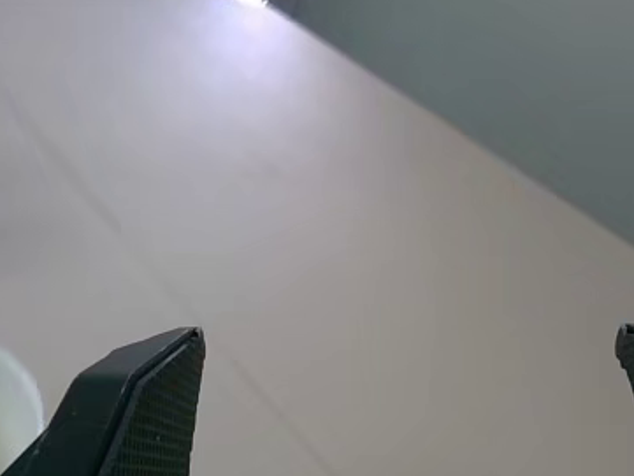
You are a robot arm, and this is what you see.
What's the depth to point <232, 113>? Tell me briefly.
65.3 centimetres.
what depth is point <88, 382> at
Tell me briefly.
Roughly 7.7 centimetres from the viewpoint.
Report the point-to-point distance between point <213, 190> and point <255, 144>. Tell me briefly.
Close to 9.6 centimetres.
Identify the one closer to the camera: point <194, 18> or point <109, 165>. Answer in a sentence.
The closer one is point <109, 165>.
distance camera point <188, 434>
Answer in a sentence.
It's roughly 9.5 centimetres from the lens.
